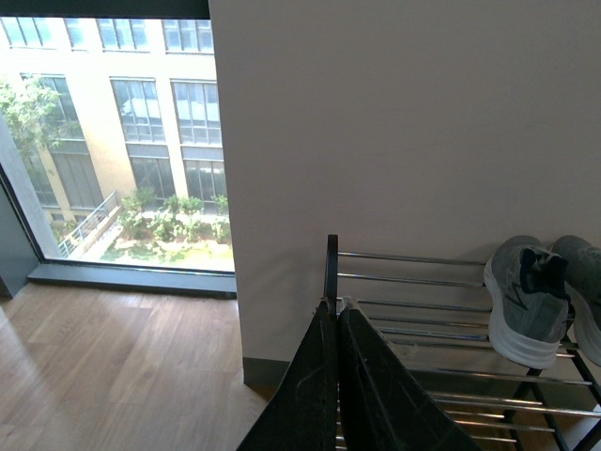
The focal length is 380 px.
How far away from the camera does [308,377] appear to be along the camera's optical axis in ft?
0.224

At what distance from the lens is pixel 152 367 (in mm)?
1051

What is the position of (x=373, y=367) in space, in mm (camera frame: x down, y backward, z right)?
(26, -72, 14)

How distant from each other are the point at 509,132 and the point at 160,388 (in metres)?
0.992

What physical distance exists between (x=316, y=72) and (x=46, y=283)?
1.307 metres

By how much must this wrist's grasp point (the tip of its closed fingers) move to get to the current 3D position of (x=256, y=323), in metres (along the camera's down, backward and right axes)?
(0.179, -0.705, -0.102)

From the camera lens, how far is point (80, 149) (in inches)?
41.82

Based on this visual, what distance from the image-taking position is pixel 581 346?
1.588 feet

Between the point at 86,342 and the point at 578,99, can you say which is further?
the point at 86,342

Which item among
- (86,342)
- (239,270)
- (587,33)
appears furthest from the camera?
(86,342)

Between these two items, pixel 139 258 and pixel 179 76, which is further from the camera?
pixel 139 258

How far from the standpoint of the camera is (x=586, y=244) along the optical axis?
56.9cm

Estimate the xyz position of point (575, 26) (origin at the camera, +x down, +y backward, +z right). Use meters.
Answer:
(-0.250, -0.457, 0.338)

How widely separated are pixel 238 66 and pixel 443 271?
481mm

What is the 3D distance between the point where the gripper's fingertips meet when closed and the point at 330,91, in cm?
48.1

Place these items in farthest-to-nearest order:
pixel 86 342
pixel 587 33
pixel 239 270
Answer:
pixel 86 342 > pixel 239 270 > pixel 587 33

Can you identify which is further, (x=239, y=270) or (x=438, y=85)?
(x=239, y=270)

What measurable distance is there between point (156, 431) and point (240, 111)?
0.781 m

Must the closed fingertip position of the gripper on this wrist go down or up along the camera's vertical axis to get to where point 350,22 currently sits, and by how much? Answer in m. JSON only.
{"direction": "up", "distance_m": 0.289}

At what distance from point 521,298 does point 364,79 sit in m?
0.353

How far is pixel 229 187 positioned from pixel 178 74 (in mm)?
415

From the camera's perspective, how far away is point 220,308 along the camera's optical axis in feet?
4.120

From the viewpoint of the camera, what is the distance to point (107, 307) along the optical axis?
1.253m

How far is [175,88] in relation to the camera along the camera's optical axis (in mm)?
911

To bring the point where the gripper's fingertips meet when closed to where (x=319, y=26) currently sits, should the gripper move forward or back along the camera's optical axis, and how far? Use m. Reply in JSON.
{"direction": "forward", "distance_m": 0.382}

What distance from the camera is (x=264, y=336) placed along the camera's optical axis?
0.823 metres

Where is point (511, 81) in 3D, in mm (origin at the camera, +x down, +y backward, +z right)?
(-200, -498, 283)
